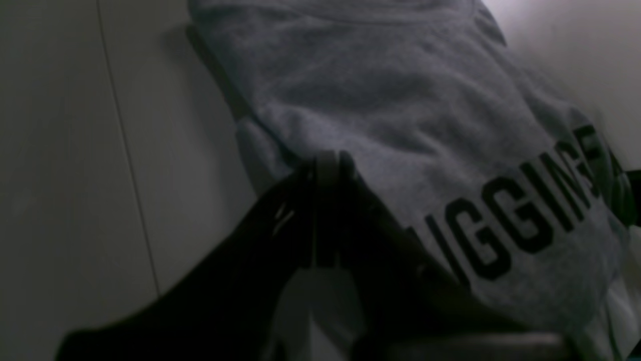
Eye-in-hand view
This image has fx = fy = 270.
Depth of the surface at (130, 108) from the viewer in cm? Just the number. 14.6
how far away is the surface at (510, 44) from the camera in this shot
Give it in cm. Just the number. 22.2
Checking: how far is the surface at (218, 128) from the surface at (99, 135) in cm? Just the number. 5.8
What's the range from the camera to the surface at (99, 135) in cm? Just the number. 13.8
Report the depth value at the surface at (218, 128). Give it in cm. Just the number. 15.2
